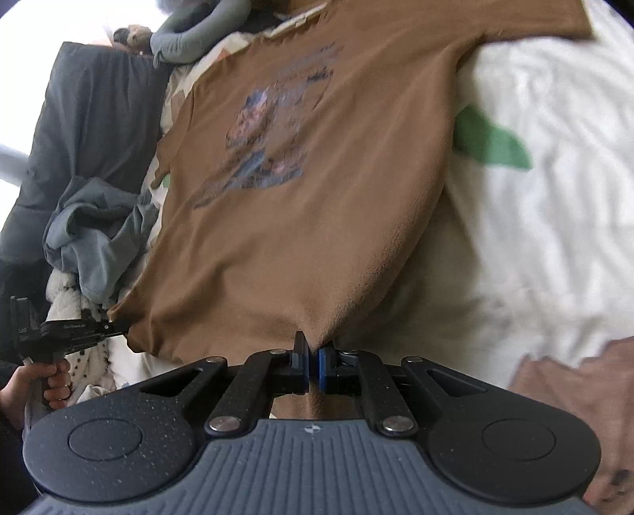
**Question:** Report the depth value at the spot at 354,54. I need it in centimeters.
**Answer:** It's roughly 28.5 centimeters from the lens.

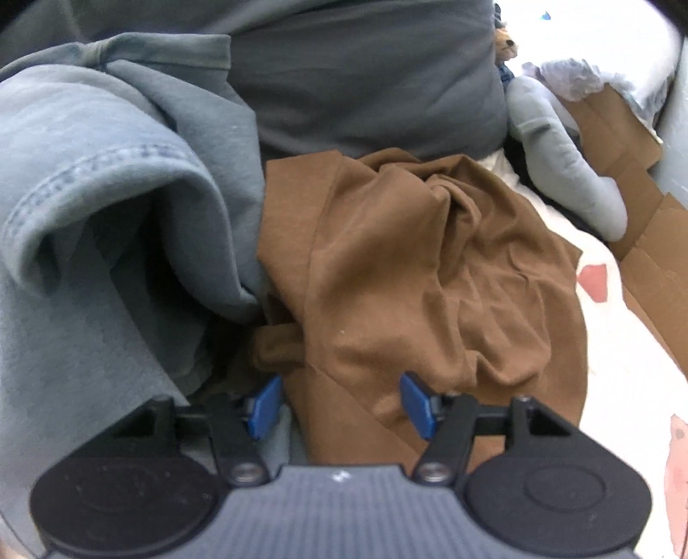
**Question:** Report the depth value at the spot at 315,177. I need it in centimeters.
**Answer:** It's roughly 18.6 centimeters from the lens.

